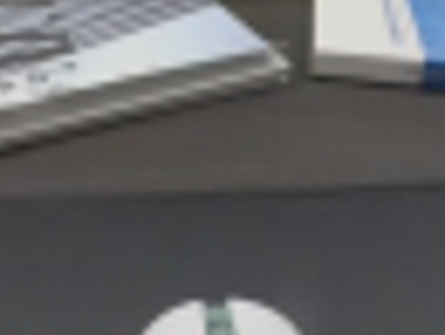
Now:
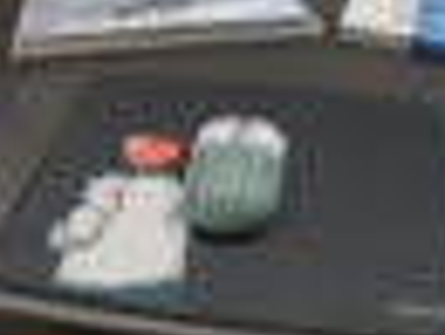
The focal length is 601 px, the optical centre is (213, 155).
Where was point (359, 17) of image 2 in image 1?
[336, 38]
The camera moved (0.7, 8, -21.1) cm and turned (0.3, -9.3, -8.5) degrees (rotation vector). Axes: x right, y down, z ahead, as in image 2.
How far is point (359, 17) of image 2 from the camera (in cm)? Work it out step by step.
In image 1: (336, 38)
Lens distortion: too large to triangulate
Depth by eye ≈ 57.7 cm
